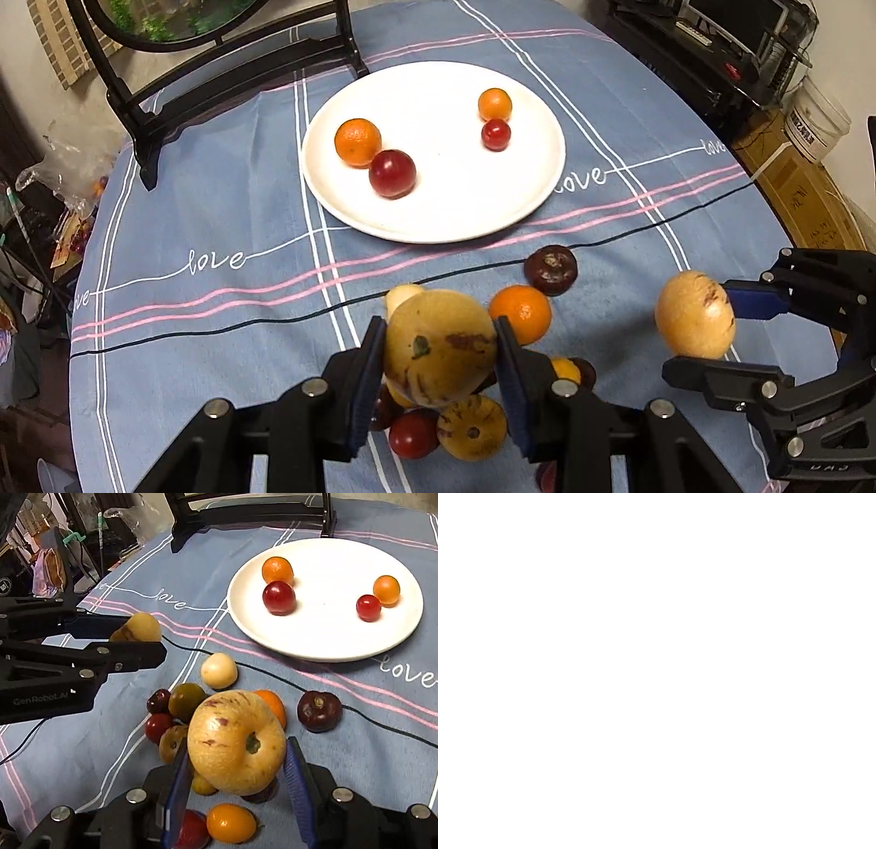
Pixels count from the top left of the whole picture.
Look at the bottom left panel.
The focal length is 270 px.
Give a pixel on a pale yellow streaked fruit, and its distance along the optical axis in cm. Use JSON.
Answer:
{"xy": [237, 748], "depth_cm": 9.5}

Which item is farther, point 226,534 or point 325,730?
point 226,534

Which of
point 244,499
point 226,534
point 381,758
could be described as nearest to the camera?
point 381,758

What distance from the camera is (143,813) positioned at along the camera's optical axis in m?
0.070

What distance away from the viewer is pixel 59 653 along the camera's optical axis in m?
0.114

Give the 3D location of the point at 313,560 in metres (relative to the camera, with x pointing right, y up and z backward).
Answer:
(0.145, 0.173, -0.374)

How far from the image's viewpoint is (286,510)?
0.453 m

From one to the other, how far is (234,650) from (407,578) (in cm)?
25.3

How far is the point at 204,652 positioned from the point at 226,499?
24.42 inches

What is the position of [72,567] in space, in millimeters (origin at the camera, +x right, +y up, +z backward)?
(-1334, 922, -2025)

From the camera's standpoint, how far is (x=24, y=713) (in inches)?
3.56

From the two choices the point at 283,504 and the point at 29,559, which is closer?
the point at 283,504

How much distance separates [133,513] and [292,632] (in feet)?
3.765

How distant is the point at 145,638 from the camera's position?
169 millimetres

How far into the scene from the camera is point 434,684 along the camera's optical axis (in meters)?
0.208

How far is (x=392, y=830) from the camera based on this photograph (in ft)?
0.182

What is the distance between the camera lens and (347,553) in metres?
0.350

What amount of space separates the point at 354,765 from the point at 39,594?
2.414m
